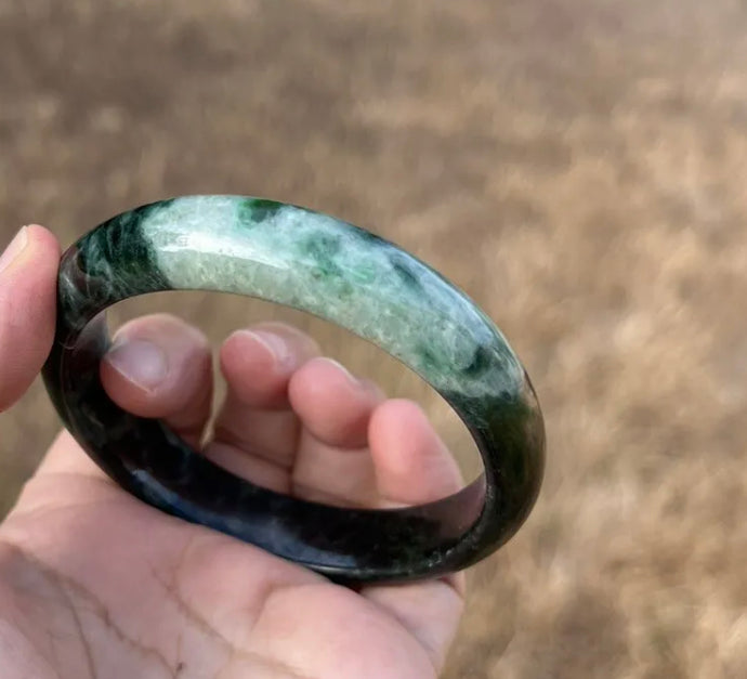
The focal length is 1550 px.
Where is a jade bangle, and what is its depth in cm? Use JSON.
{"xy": [333, 296], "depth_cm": 20.3}
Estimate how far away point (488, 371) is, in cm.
20.9
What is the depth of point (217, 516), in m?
0.264
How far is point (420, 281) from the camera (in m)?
0.204
